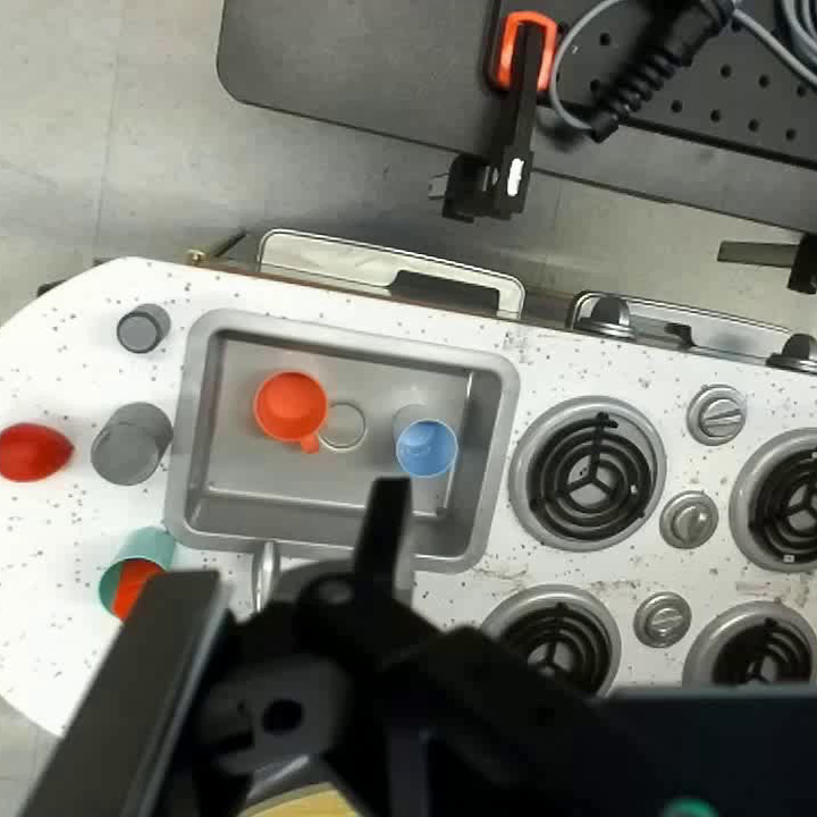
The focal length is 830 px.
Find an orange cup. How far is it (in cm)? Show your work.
Position in the image: (291, 406)
Endpoints: (256, 396), (325, 418)
Apparent span = √((325 − 256)² + (418 − 396)²) = 72 px
Actual span ≈ 5.6 cm
Depth = focal length × actual span ÷ apparent span = 830 × 5.6 ÷ 72 = 64.6 cm
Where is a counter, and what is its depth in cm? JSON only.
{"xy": [17, 545], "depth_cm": 61.2}
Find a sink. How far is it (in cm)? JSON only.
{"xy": [285, 516], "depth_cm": 67.7}
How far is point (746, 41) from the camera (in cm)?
46.7
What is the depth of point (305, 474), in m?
0.699
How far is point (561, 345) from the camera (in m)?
0.646
